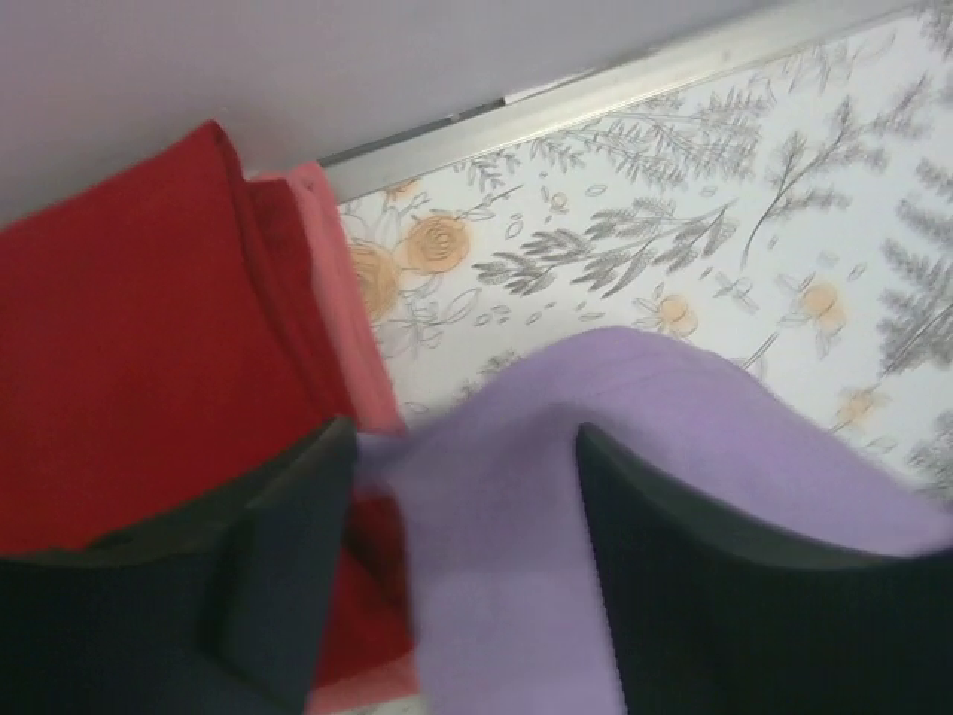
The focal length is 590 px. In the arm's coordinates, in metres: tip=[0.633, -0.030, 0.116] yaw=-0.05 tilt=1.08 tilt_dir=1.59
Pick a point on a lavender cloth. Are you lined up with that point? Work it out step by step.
Lavender cloth: pixel (511, 626)
Going straight down, the gripper lands at: (481, 447)
Error right in the picture ~ 0.010 m
Error up in the picture ~ -0.062 m
Picture right, in the arm's axes = (cos(yaw), sin(yaw)) = (cos(-0.05), sin(-0.05)) = (0.999, -0.050)
Picture up, in the arm's axes = (-sin(yaw), cos(yaw)) = (0.050, 0.999)
Move = error right * picture right + error up * picture up = 0.010 * (0.999, -0.050) + (-0.062) * (0.050, 0.999) = (0.007, -0.062) m
Target = tip + move = (0.633, -0.030) + (0.007, -0.062) = (0.640, -0.092) m
Length of the move = sqrt(0.007**2 + (-0.062)**2) = 0.062 m
Lined up (within 0.02 m)? 0.062 >= 0.02, so no
